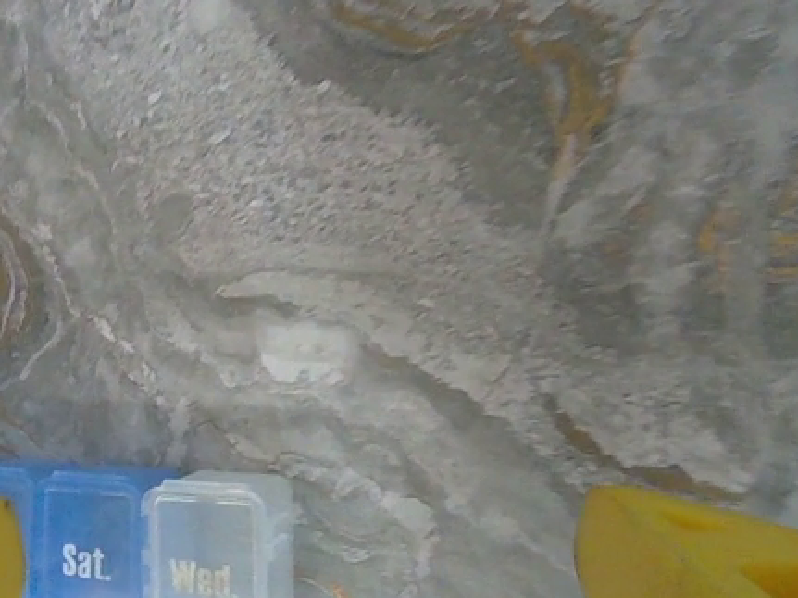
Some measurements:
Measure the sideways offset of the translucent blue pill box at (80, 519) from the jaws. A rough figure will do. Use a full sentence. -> With respect to the gripper tips, the lateral displacement of the translucent blue pill box at (80, 519) is 5 centimetres to the left.
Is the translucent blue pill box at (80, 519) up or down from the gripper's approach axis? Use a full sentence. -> In the gripper's own frame, pointing straight at the translucent blue pill box at (80, 519) requires the gripper to move down.
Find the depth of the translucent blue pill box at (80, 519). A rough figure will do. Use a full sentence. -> From the lens, the translucent blue pill box at (80, 519) is about 16 centimetres away.
